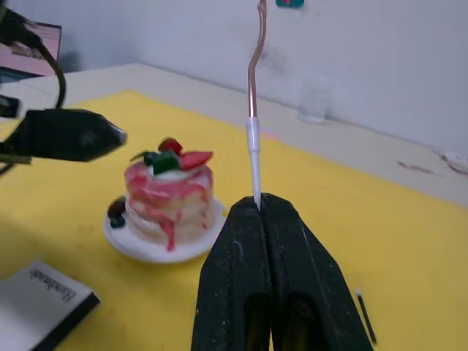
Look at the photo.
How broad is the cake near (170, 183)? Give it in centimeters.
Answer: Approx. 7.6 centimeters.
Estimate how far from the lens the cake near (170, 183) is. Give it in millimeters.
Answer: Approx. 242 millimeters.
